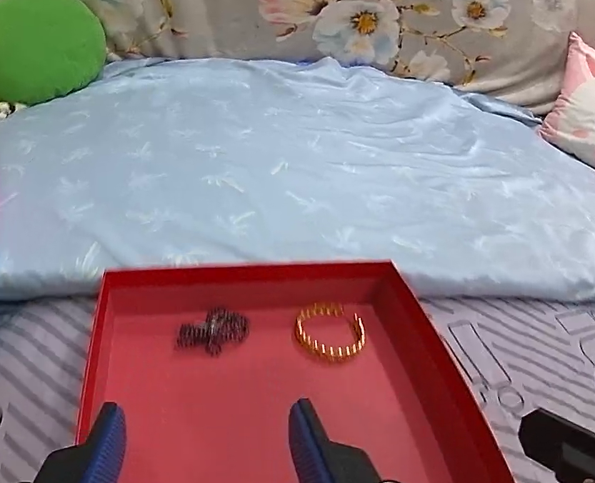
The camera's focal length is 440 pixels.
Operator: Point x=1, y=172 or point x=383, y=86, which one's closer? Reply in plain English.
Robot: Going with point x=1, y=172.
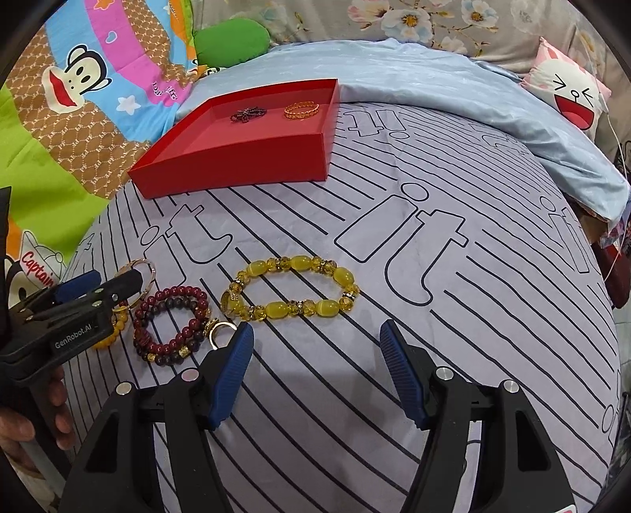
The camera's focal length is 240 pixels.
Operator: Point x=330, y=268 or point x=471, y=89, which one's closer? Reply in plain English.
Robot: Going with point x=330, y=268.
